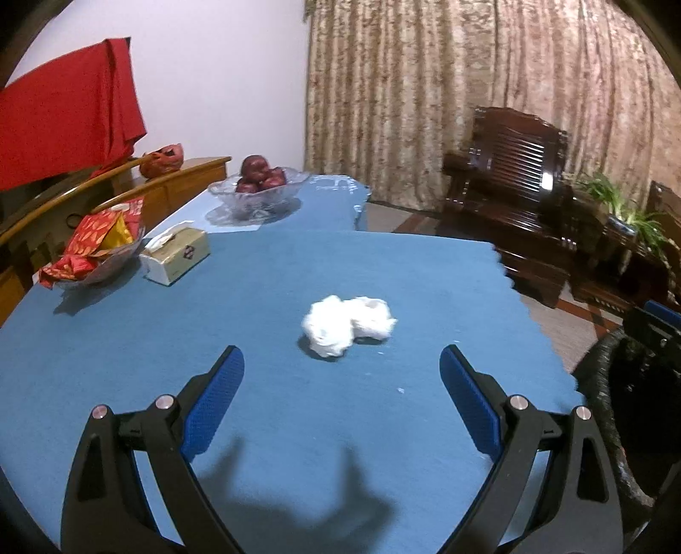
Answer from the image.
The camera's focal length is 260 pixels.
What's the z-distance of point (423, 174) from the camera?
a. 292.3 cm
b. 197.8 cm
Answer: b. 197.8 cm
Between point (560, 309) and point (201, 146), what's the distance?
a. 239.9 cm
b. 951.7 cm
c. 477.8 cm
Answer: a. 239.9 cm
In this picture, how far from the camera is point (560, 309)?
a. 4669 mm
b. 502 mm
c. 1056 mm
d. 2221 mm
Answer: c. 1056 mm
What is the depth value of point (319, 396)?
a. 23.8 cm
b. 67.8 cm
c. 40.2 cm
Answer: a. 23.8 cm
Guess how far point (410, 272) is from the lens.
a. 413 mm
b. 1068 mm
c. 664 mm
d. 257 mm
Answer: a. 413 mm
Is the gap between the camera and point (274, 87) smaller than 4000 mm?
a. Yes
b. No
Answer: a. Yes
